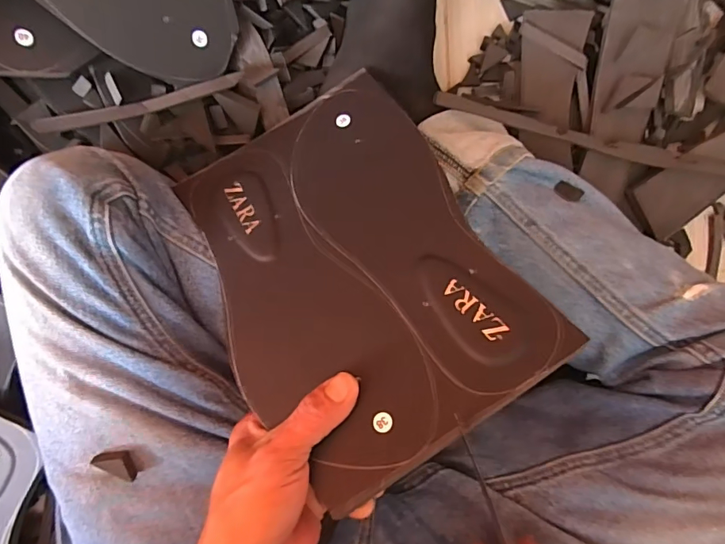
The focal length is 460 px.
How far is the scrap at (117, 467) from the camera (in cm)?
30.2
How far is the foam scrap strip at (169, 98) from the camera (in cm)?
36.0
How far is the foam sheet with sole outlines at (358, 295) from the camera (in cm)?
29.9
